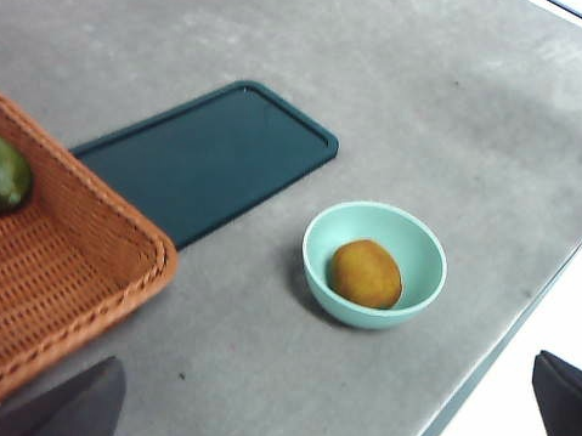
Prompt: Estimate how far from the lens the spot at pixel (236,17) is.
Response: about 80.8 cm

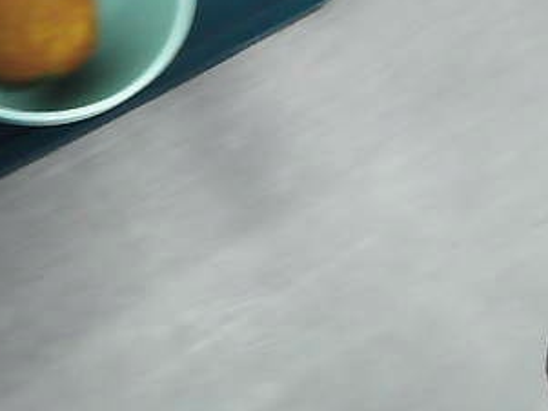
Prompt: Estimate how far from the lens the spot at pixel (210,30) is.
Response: about 38.9 cm

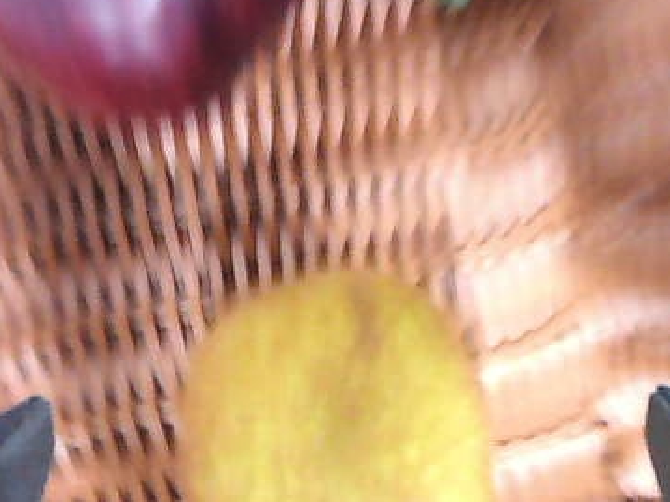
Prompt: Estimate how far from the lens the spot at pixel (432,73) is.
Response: about 18.8 cm

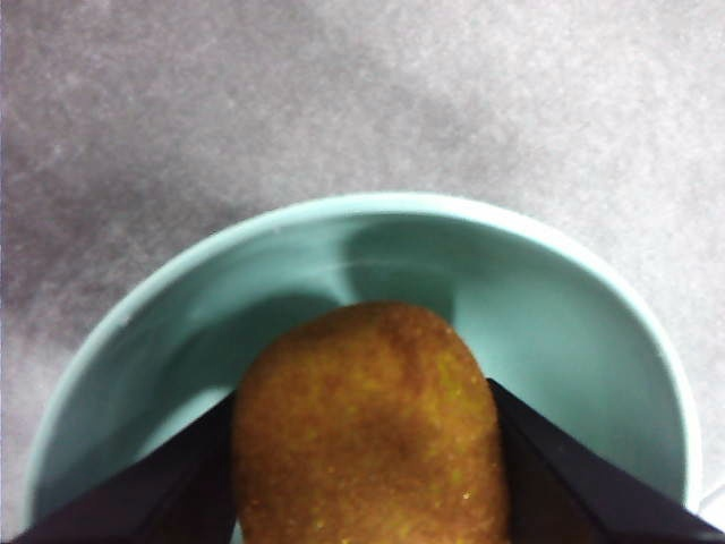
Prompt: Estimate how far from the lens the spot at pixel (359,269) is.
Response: about 12.5 cm

